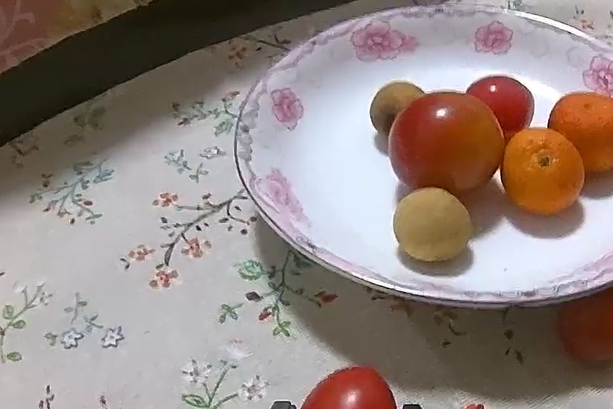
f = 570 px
[INFO] the large tomato seen at (446, 139) est. width: 41 millimetres.
[INFO] sensor-to-plate distance: 219 millimetres.
[INFO] the large tomato seen at (446, 139) range from camera: 185 millimetres.
